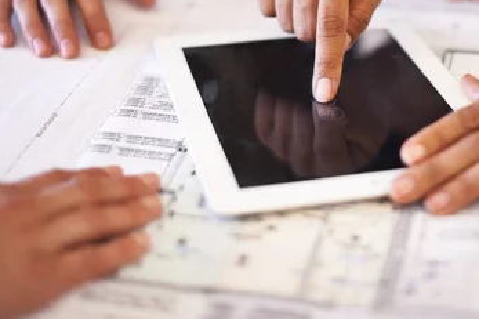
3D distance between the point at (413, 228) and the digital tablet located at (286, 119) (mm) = 127
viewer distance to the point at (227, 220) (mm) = 781
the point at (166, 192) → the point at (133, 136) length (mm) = 66
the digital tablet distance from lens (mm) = 861
